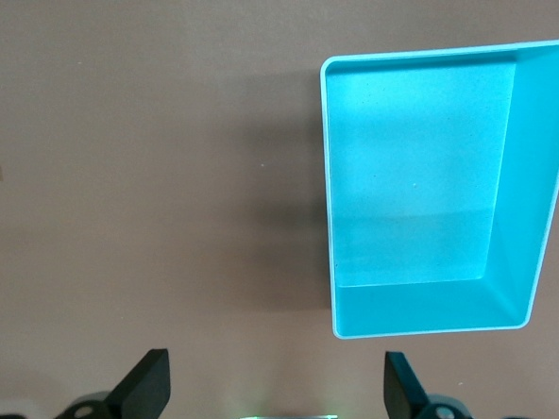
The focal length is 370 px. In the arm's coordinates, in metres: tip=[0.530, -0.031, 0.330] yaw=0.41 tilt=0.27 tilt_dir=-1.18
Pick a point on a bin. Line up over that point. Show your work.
Bin: at (543, 188)
Spot straight below the gripper: (294, 177)
Offset right in the image ~ 0.268 m
Offset up in the image ~ 0.009 m (as if seen from straight overhead; perspective puts the point's pixel below the landing spot)
Image right, in the arm's axes = (cos(yaw), sin(yaw)) = (cos(0.41), sin(0.41)) = (0.917, 0.399)
Image up, in the arm's axes = (-sin(yaw), cos(yaw)) = (-0.399, 0.917)
Move = offset right * image right + offset up * image up = 0.268 * (0.917, 0.399) + 0.009 * (-0.399, 0.917) = (0.242, 0.115) m
Goal = tip + move = (0.530, -0.031) + (0.242, 0.115) = (0.772, 0.084) m
Distance to move = sqrt(0.242**2 + 0.115**2) = 0.268 m
Lined up before the move (within 0.02 m)? 0.268 >= 0.02, so no
